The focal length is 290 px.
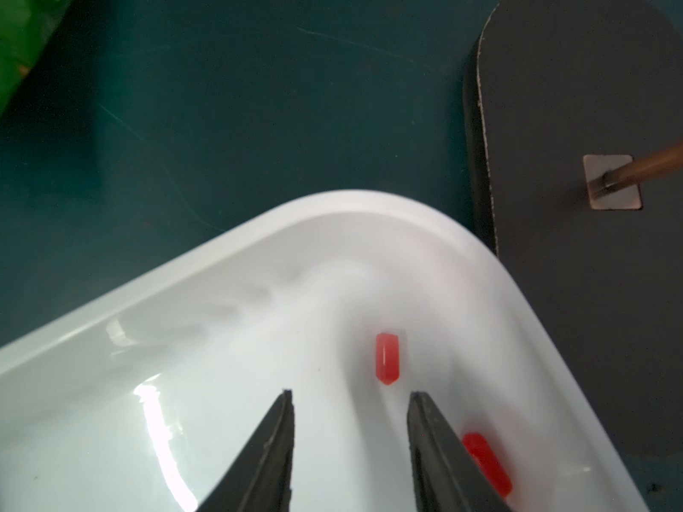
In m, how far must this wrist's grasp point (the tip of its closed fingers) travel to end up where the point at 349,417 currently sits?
0.05

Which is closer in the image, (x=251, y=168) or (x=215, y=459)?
(x=215, y=459)

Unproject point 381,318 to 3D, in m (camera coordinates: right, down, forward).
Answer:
(0.020, 0.029, 0.143)

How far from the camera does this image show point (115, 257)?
0.14 metres

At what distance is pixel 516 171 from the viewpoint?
0.14 metres

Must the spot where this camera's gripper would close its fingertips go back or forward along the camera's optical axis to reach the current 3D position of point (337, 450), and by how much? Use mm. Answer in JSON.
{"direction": "forward", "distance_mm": 38}

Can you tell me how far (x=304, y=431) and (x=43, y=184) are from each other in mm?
170

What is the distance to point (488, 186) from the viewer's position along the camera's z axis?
13.9 cm

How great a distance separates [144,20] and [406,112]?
0.509ft

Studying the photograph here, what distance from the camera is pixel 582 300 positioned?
135mm

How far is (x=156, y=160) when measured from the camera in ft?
0.49

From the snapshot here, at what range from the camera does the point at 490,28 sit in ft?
0.49

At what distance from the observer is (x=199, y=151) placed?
0.500ft

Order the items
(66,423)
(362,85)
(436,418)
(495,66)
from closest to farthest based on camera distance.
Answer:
(436,418) → (66,423) → (495,66) → (362,85)

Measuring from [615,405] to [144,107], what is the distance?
0.27 metres

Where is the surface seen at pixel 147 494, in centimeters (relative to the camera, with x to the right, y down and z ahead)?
(-8.3, 9.5, 12.5)

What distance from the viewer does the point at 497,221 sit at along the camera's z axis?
0.442ft

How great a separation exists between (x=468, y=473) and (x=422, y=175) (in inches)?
5.12

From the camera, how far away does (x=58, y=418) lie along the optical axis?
0.12 m

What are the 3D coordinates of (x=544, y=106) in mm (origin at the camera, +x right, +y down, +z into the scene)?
(105, -72, 146)

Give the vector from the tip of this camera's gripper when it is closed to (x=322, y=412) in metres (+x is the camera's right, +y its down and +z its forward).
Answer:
(-0.010, 0.019, 0.040)

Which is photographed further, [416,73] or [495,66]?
[416,73]

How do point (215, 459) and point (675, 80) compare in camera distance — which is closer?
point (215, 459)

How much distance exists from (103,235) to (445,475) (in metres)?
0.17

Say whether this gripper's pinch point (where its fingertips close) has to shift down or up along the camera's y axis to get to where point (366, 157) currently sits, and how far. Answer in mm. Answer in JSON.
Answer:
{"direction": "up", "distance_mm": 100}

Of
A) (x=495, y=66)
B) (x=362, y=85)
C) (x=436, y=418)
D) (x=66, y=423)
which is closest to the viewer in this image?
(x=436, y=418)

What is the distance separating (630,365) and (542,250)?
6.2 centimetres
